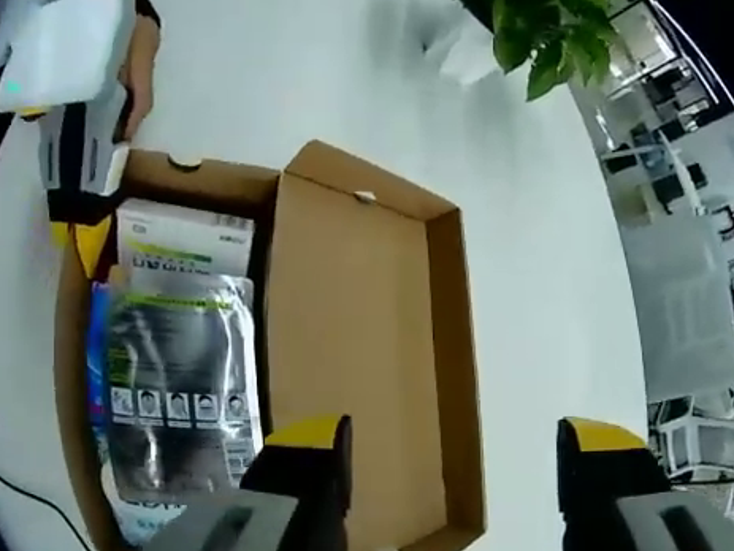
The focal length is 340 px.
(1) How much is the distance from the surface at [539, 504] to the surface at [636, 440] in inches? Number only.
Solution: 16.4
(2) From this vantage point, how far off is the surface at [539, 504] in inches? Number only.
Solution: 13.5
(3) The surface at [474, 285] or the surface at [549, 132], which one's closer?
Solution: surface at [474, 285]
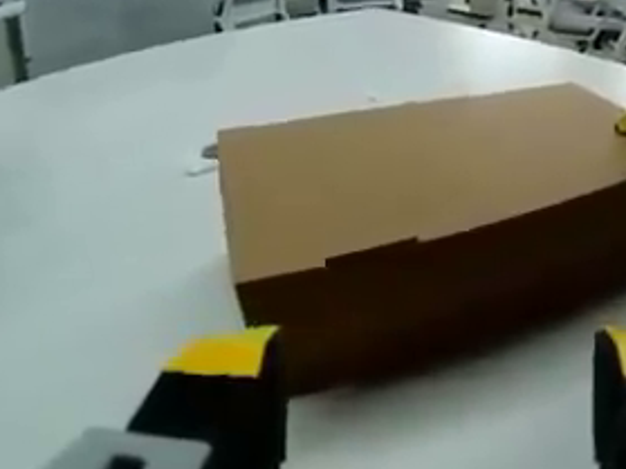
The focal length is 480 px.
(4) How much is the distance from the surface at [499, 63] to the surface at [274, 194] in inches? Number only.
Solution: 23.7
(5) From this vantage point, how far off is the surface at [299, 445] in inches? Number only.
Solution: 8.7
(6) The surface at [339, 70] or the surface at [203, 129], which one's closer?
Solution: surface at [203, 129]
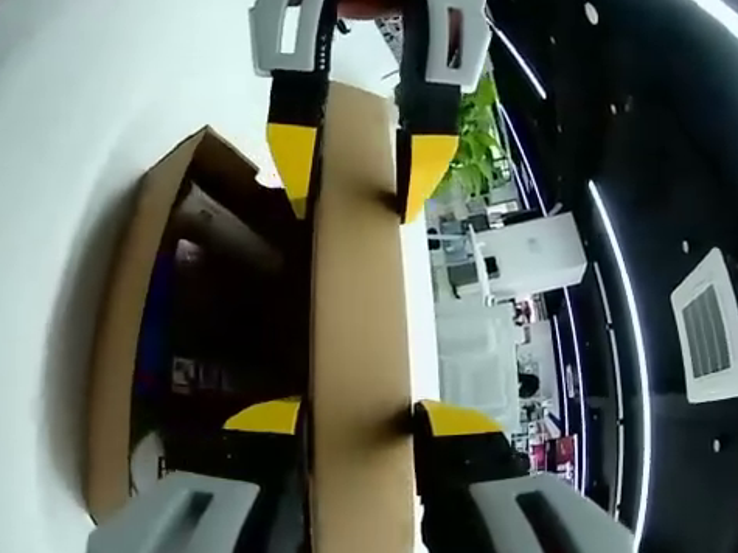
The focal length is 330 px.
(7) How much is the distance from the surface at [595, 247] to the surface at [429, 372] in inches? Number only.
Solution: 190.1
(8) From this vantage point, how far off is the surface at [595, 247] in inches? Number only.
Solution: 167.4
(9) The surface at [76, 288] or the surface at [429, 372], which one's closer?
Solution: surface at [76, 288]
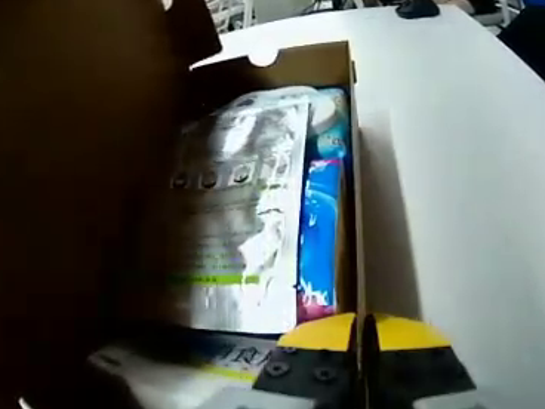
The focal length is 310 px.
(10) How much is the distance from the surface at [225, 42] to the surface at [410, 52] in inches? Number only.
Solution: 17.0
(11) From this vantage point, how far off is the surface at [296, 292] in inches? Number only.
Solution: 5.2
(12) The surface at [276, 369] or the surface at [225, 42], which one's closer?
Solution: surface at [276, 369]
